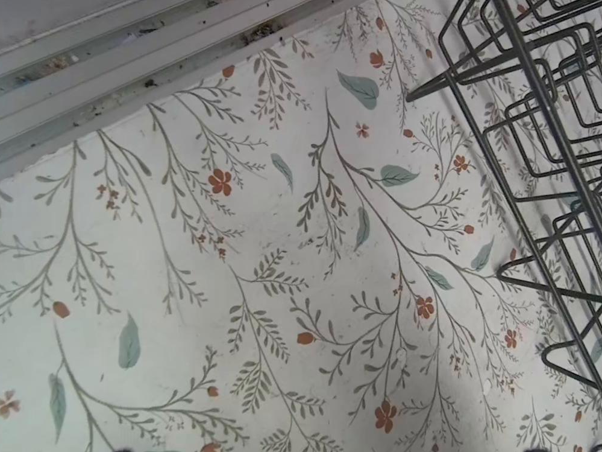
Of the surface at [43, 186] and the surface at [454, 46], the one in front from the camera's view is the surface at [43, 186].
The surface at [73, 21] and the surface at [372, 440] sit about 30.8 cm from each other.
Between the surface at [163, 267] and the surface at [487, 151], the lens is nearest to the surface at [163, 267].
